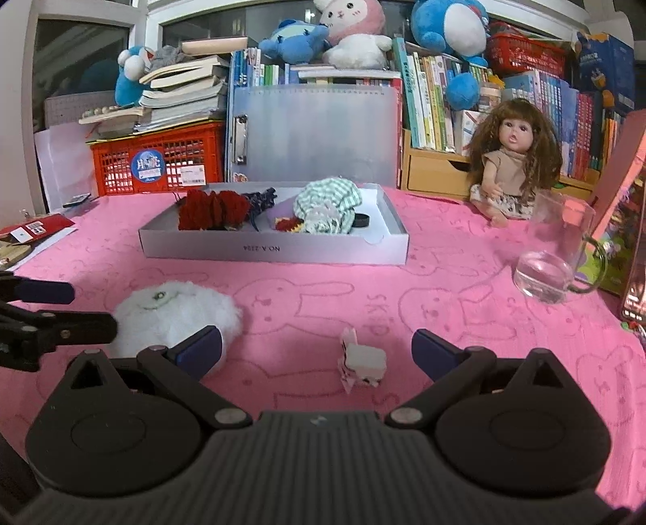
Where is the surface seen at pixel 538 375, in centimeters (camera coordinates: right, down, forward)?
(6.5, 3.5, 6.7)

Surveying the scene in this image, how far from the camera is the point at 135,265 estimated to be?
0.298 meters

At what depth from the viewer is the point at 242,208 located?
35.4cm

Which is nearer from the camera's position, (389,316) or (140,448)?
(140,448)

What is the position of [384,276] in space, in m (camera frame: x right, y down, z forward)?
(0.062, 0.019, 0.285)

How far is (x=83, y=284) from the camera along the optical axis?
0.844 ft

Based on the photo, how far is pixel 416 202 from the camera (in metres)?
0.505

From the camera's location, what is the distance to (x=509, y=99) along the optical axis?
1.398 ft

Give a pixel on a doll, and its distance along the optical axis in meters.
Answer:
(513,162), 0.440 meters

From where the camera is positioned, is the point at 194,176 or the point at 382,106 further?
the point at 194,176

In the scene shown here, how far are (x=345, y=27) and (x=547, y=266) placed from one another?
622 mm

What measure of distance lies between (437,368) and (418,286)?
0.175 m

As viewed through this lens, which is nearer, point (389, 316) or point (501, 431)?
point (501, 431)

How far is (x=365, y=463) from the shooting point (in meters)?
0.043

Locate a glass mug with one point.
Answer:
[555, 259]

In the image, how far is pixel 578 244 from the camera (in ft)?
0.680

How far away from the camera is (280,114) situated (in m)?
0.530

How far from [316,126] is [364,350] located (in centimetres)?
47.7

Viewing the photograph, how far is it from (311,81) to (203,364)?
0.590 meters
